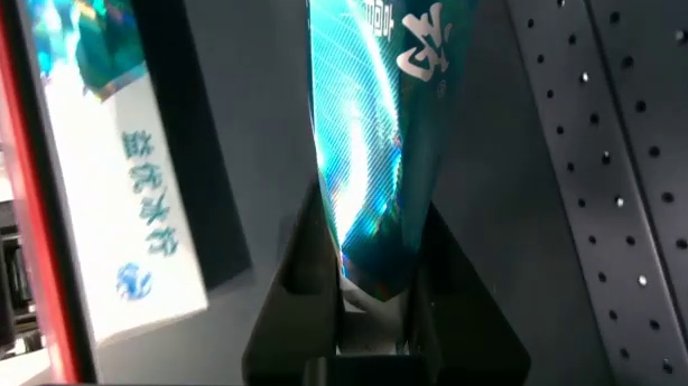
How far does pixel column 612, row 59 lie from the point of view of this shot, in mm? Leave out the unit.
204

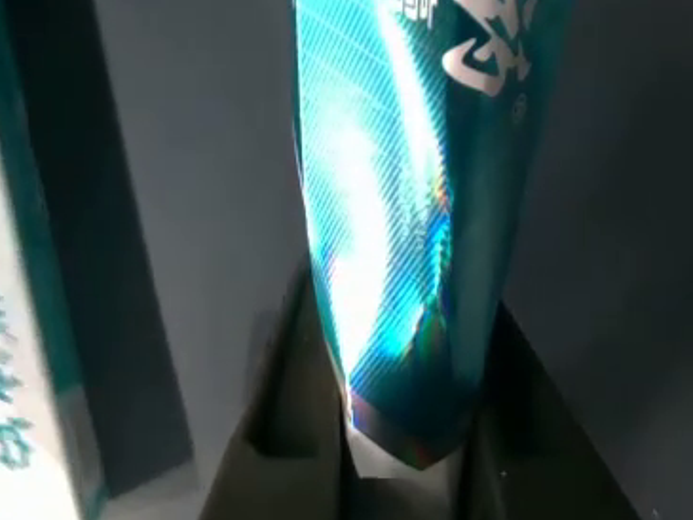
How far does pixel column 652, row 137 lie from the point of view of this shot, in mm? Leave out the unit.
219

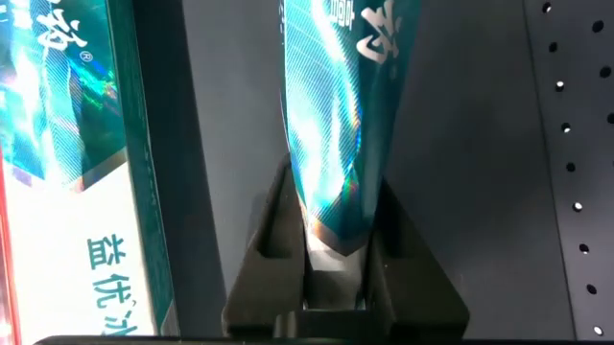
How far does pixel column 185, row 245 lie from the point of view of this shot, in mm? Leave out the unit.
157

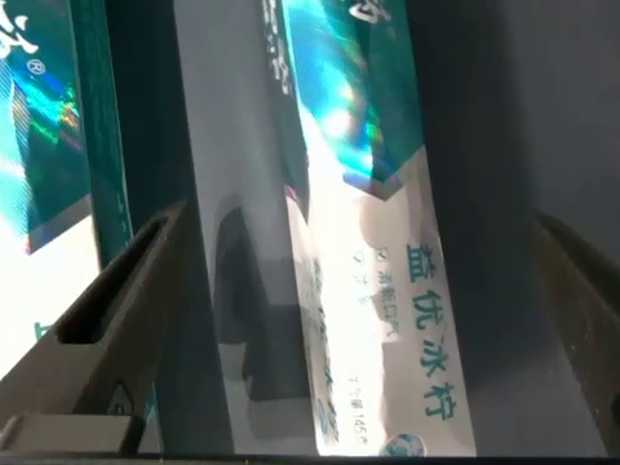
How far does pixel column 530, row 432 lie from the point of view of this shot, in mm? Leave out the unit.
182

